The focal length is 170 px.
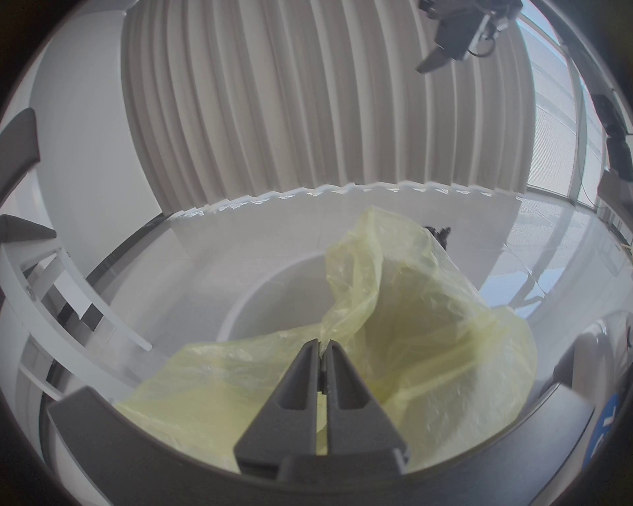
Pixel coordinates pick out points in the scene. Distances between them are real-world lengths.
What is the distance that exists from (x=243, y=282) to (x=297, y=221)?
42.8cm

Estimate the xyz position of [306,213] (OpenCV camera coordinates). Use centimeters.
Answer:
(-5.6, -22.0, 91.3)

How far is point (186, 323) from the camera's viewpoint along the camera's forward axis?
1.440 feet

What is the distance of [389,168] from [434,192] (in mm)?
347

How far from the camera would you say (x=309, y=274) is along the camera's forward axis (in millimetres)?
222

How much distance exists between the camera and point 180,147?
1.036 metres

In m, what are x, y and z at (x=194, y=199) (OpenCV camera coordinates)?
(-1.122, -0.500, 1.325)

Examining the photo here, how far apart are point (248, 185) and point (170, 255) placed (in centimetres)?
75.7

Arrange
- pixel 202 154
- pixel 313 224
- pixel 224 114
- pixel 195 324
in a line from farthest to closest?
pixel 202 154 > pixel 224 114 > pixel 313 224 > pixel 195 324

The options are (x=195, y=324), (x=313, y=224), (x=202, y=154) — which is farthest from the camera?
(x=202, y=154)

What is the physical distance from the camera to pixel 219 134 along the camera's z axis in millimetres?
1001

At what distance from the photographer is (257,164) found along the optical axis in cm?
113.4

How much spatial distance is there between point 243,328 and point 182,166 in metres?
1.665

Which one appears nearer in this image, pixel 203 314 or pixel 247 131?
pixel 203 314

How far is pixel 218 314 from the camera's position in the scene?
0.458 metres

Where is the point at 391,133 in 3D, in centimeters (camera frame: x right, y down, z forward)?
(46.3, -74.6, 86.4)

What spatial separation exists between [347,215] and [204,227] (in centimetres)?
95.6

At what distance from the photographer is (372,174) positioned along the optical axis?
3.507ft

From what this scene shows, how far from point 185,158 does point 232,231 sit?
957 mm

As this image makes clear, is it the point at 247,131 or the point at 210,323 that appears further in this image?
the point at 247,131

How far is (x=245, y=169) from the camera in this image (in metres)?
1.142

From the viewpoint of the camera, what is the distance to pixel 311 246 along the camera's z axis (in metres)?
0.662

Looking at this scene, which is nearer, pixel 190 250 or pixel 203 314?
pixel 203 314
